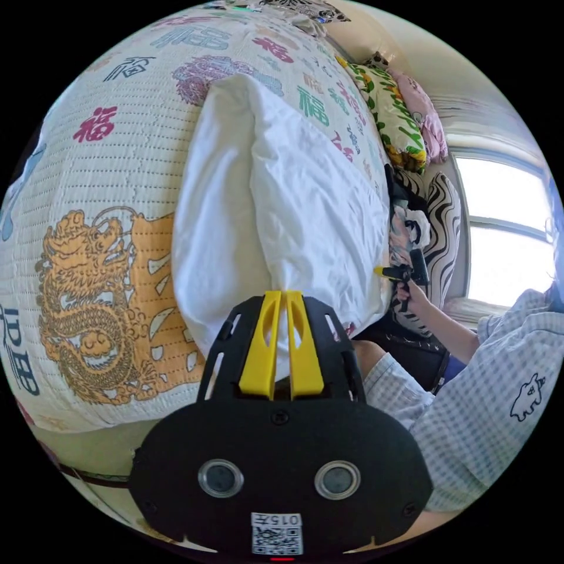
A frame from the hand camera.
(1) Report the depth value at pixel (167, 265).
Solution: 13.8 cm
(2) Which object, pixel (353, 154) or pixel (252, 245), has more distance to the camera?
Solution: Pixel (353, 154)
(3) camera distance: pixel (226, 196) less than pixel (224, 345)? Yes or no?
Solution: No
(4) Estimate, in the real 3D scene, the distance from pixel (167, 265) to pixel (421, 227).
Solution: 99.9 cm
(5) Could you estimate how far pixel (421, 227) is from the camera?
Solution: 64.0 cm
